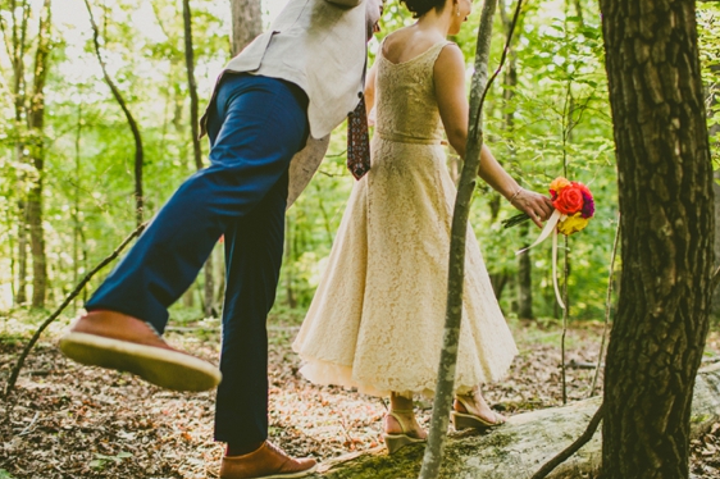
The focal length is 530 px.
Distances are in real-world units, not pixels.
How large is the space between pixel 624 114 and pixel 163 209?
137cm

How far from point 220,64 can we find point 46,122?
18.5ft

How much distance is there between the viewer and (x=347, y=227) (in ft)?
8.43

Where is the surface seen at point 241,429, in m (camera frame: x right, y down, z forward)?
(-0.47, 0.75, 2.10)

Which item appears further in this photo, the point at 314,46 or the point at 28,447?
the point at 28,447

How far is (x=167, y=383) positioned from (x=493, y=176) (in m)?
1.47

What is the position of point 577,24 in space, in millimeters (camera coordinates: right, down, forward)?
(1702, -1682, 4120)

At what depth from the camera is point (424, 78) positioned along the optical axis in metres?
2.32

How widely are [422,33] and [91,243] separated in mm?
20836

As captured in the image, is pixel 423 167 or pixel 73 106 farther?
pixel 73 106

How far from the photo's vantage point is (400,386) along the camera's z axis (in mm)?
2274

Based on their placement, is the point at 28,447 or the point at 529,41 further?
the point at 529,41

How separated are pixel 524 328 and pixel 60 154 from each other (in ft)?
36.4

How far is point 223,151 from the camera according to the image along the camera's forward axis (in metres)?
1.72

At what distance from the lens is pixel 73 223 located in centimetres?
1544

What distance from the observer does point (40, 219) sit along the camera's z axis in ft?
42.6

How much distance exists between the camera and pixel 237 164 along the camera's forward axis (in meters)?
1.69

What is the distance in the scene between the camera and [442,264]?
7.77ft

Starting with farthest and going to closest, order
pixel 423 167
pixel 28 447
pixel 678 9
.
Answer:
pixel 28 447 → pixel 423 167 → pixel 678 9

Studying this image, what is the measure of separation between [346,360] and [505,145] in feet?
11.6

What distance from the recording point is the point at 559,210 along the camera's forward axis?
7.23ft

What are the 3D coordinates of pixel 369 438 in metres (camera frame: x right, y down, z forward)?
(0.06, 1.28, 3.42)

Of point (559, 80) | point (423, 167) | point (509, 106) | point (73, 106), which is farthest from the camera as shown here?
point (73, 106)
